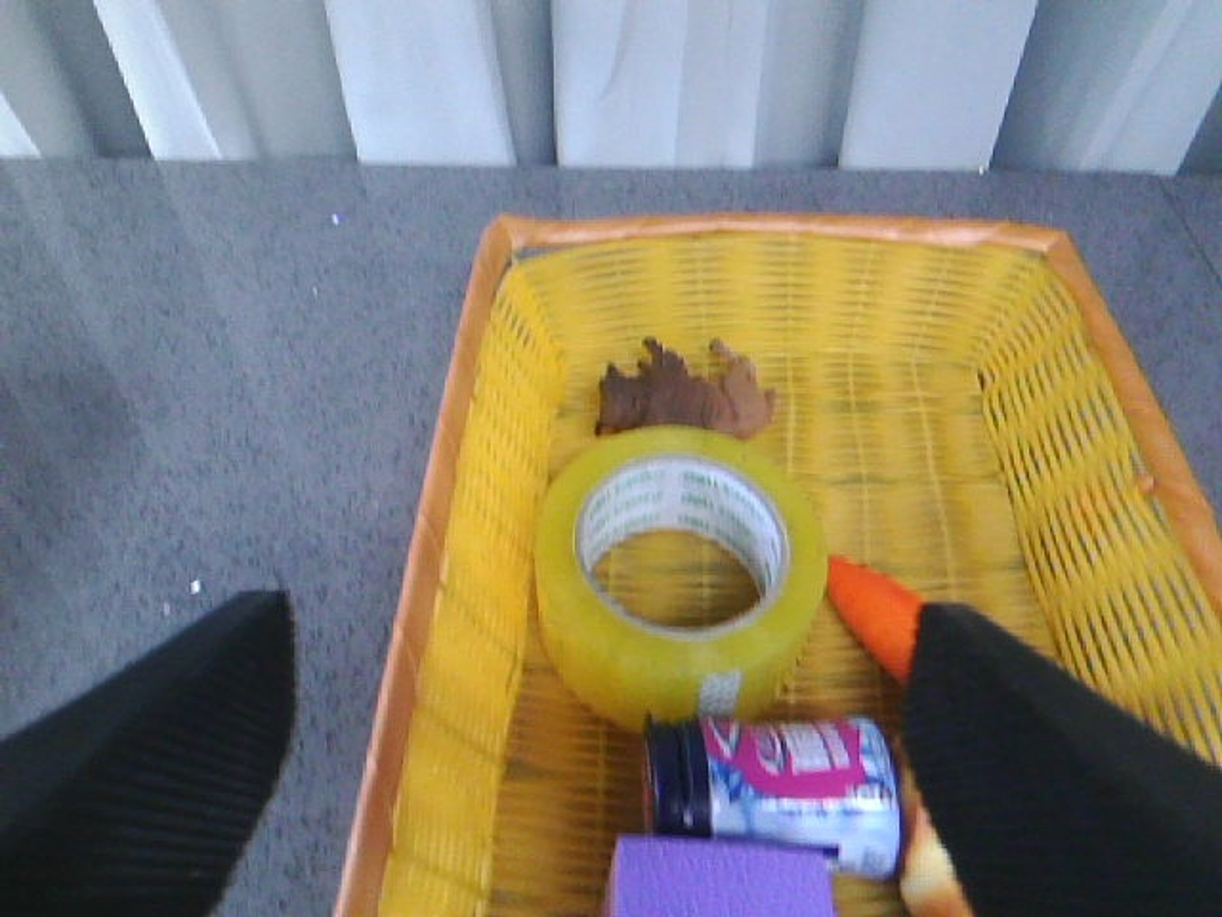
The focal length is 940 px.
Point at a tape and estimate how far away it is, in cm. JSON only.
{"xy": [701, 482], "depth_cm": 38.7}
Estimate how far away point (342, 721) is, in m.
0.37
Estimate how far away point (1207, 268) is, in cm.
55.2
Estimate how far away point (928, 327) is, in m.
0.47
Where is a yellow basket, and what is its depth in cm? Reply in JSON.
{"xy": [974, 434], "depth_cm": 44.6}
